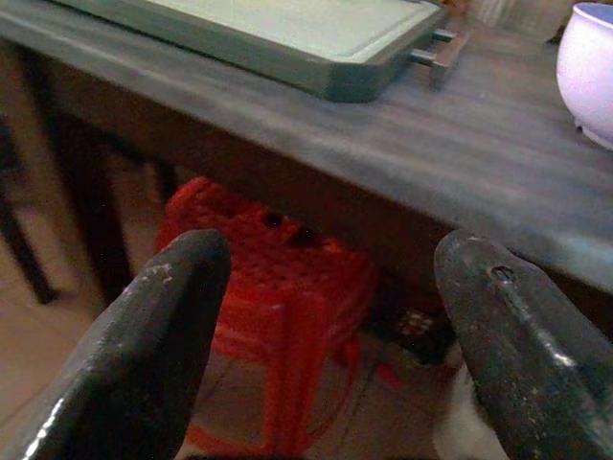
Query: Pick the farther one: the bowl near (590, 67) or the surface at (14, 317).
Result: surface at (14, 317)
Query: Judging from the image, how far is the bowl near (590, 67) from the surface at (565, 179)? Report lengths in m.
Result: 0.072
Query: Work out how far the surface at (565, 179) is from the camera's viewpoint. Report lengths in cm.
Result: 18.7
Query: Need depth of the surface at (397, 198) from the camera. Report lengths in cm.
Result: 16.1
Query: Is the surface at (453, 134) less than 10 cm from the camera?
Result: No
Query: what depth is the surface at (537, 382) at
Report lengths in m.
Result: 0.061
